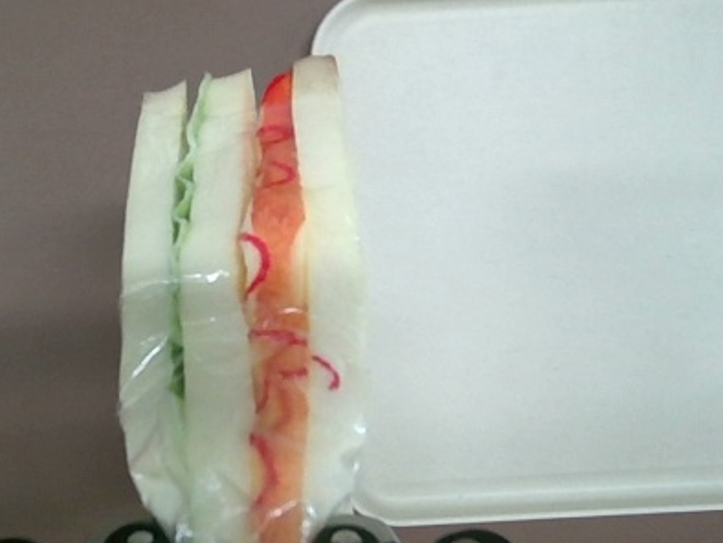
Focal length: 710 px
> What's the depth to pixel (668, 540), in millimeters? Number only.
388
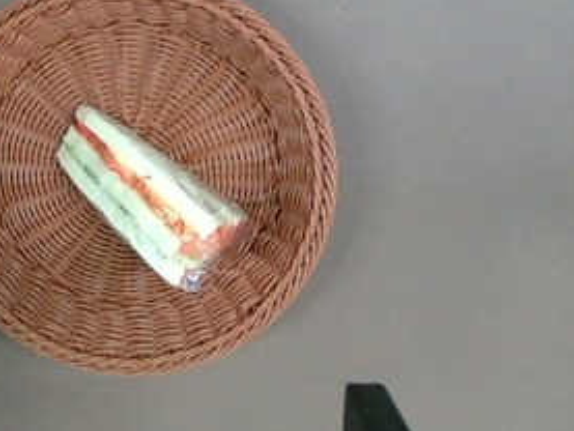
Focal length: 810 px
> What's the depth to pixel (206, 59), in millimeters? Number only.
579
